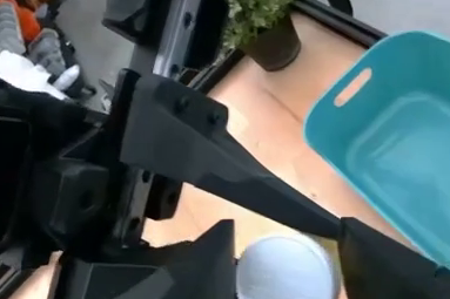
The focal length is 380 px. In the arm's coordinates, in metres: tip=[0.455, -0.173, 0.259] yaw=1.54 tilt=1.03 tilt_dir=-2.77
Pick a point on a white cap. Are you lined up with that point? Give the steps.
White cap: pixel (287, 276)
Spot straight below the gripper: (299, 242)
Error right in the image ≈ 0.004 m
Error up in the image ≈ -0.015 m
Image right, in the arm's axes = (cos(yaw), sin(yaw)) = (cos(1.54), sin(1.54)) = (0.031, 1.000)
Image up, in the arm's axes = (-sin(yaw), cos(yaw)) = (-1.000, 0.031)
Move = error right × image right + error up × image up = 0.004 × (0.031, 1.000) + (-0.015) × (-1.000, 0.031) = (0.015, 0.004) m
Goal = tip + move = (0.455, -0.173) + (0.015, 0.004) = (0.470, -0.169) m
Distance to move = √(0.015² + 0.004²) = 0.016 m
Lined up (within 0.02 m)? 0.016 < 0.02, so yes
